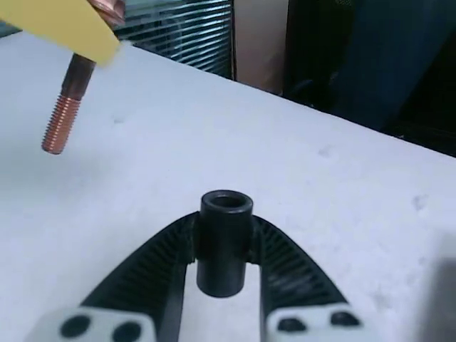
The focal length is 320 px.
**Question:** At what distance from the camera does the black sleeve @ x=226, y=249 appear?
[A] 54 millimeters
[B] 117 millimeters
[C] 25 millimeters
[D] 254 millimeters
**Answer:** B

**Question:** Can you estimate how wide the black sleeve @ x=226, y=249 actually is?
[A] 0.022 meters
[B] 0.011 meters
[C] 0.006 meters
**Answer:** A

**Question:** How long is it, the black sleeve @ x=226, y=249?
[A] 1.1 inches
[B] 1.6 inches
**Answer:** B

